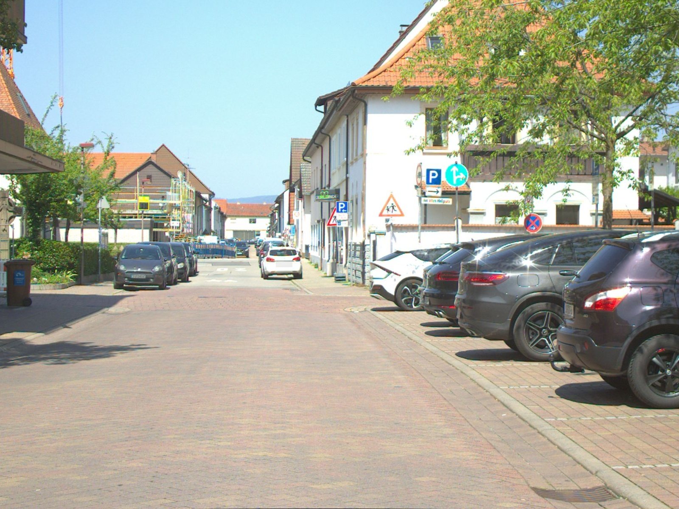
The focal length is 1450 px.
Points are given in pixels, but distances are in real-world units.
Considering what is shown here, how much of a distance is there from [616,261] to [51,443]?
572cm

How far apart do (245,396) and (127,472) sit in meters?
4.60

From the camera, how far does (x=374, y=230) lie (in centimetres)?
5130

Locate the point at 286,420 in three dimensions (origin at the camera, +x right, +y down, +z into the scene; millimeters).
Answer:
(-446, 1400, 12284)

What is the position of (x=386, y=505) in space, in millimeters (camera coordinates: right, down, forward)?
(278, 1474, 8598)

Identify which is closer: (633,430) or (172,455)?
(172,455)

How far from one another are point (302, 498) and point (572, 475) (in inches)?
91.0

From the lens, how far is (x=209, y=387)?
583 inches

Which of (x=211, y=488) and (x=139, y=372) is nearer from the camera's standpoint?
(x=211, y=488)

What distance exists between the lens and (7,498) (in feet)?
28.1

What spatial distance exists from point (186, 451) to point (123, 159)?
152 feet

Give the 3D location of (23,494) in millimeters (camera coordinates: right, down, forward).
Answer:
(-1877, 1414, 8594)

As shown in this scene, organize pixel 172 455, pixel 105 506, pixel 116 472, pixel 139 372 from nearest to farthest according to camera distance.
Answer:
pixel 105 506 → pixel 116 472 → pixel 172 455 → pixel 139 372

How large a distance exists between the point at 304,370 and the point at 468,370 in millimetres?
2010

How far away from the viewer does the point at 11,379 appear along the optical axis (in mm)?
16121

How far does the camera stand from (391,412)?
13.1 m

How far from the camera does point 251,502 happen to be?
334 inches

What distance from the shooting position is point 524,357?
18.9 meters

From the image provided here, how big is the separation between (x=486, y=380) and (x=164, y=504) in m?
8.15

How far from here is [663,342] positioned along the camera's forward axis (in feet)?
43.0

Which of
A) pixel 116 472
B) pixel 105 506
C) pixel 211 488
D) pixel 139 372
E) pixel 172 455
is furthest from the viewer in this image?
pixel 139 372

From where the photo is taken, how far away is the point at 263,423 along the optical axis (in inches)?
472
